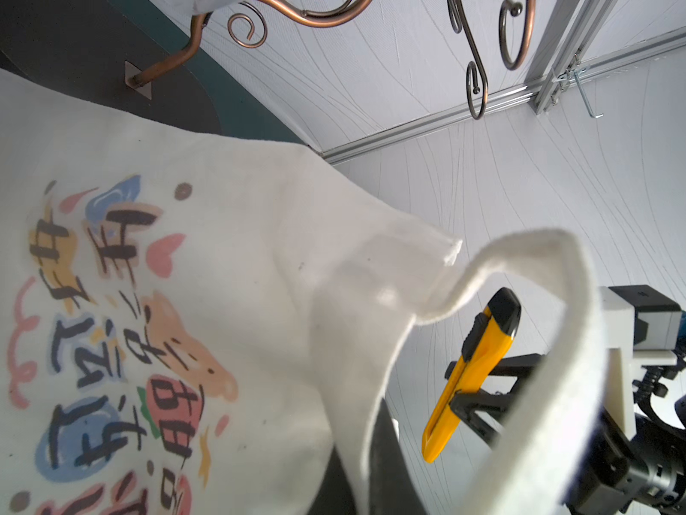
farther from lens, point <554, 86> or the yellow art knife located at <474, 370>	point <554, 86>
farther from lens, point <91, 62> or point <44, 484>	point <91, 62>
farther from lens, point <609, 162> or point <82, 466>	point <609, 162>
